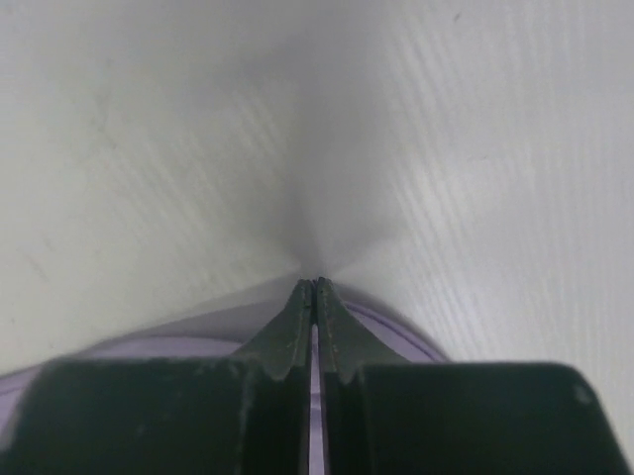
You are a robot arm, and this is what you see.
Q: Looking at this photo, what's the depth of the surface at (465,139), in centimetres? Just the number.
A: 13.1
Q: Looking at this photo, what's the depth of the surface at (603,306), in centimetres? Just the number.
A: 16.3
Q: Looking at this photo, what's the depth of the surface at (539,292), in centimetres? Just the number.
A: 16.2
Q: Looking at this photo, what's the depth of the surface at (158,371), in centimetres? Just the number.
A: 3.3
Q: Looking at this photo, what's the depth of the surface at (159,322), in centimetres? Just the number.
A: 17.6
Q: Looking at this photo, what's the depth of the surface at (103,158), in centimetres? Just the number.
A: 13.9
